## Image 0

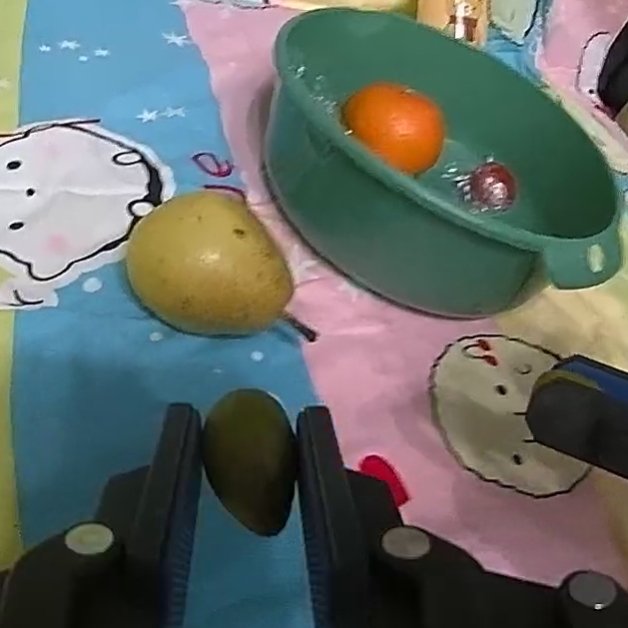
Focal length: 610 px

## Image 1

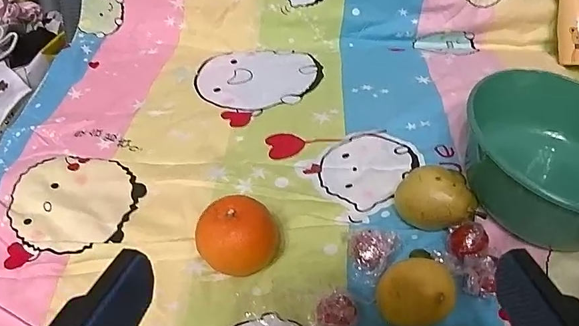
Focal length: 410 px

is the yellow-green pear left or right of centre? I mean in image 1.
right
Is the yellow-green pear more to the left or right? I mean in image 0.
left
